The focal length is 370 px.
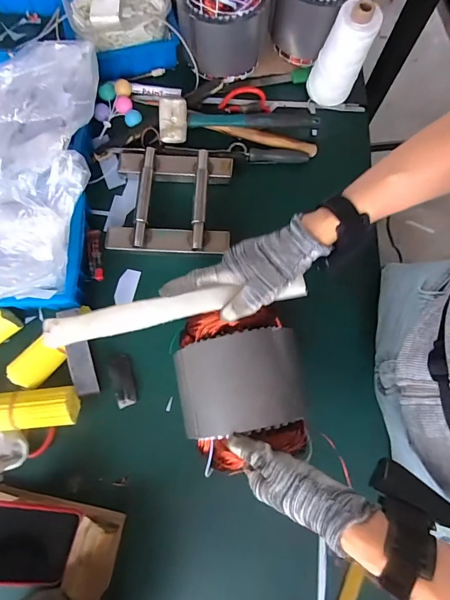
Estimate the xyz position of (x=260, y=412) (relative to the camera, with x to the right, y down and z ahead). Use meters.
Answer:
(0.037, 0.119, 0.410)

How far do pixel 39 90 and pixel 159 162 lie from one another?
19.8cm

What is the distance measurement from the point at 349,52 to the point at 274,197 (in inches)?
9.75

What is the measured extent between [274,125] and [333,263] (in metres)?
0.330

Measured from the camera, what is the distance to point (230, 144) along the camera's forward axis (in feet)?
2.104

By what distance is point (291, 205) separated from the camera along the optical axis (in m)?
0.668

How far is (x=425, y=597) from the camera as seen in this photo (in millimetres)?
293

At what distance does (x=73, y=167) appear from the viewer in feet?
1.638

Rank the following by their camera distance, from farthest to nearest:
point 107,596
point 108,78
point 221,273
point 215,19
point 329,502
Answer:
point 108,78
point 215,19
point 107,596
point 221,273
point 329,502

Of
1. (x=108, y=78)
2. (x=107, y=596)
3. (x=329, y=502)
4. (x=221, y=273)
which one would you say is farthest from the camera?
(x=108, y=78)

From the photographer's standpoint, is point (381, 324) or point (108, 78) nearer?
point (381, 324)

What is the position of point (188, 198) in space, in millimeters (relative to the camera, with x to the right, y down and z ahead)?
(-67, -186, 667)

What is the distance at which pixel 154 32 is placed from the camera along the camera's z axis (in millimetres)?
630

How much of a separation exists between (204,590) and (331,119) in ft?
2.442

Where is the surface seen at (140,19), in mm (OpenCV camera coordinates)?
(-137, -457, 575)

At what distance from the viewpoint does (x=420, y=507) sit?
1.120 ft

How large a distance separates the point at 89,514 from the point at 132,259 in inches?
13.83

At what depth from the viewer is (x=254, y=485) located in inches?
15.02

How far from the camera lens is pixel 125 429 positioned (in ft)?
1.783

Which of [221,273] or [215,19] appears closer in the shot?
[221,273]

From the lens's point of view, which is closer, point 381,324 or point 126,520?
point 126,520

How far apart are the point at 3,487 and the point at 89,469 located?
0.111m

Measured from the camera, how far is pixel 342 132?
0.659 meters
